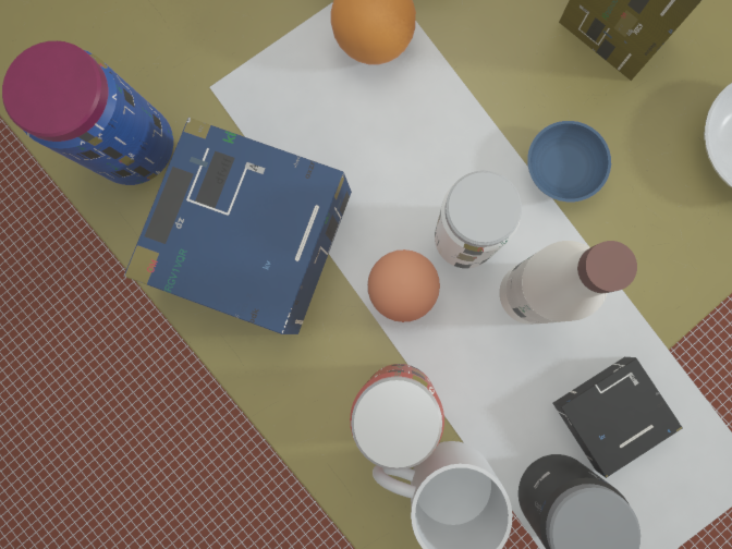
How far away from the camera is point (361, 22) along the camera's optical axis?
0.534 m

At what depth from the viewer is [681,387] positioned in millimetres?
549

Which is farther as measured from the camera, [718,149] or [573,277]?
[718,149]

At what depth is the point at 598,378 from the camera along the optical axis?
0.537 m

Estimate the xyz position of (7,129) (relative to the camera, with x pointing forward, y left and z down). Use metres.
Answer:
(1.306, 0.764, -0.310)

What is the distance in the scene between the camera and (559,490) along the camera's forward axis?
0.452m

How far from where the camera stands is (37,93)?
471 millimetres

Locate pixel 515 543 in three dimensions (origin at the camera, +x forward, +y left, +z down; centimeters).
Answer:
(114.5, -29.4, 52.6)

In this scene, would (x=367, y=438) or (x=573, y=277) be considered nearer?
(x=573, y=277)

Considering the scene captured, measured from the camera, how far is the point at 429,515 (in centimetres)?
55.0

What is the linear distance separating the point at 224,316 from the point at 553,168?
1.163 feet

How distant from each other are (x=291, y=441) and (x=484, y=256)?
0.845 ft

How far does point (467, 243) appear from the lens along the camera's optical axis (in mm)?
445

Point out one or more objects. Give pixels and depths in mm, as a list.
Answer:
- jar (397, 417): 417 mm
- box (617, 415): 521 mm
- mug (453, 499): 550 mm

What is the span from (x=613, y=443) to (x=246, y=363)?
0.349 metres

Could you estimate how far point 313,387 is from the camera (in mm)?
575

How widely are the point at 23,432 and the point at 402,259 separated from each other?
3.512 feet

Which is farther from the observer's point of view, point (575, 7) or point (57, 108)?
point (575, 7)
